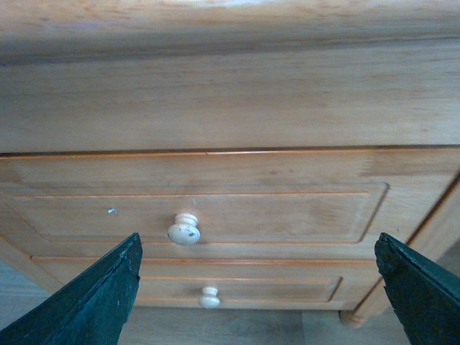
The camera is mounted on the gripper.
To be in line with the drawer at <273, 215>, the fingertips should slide 2.4 cm right.
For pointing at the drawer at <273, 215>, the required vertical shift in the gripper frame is down.
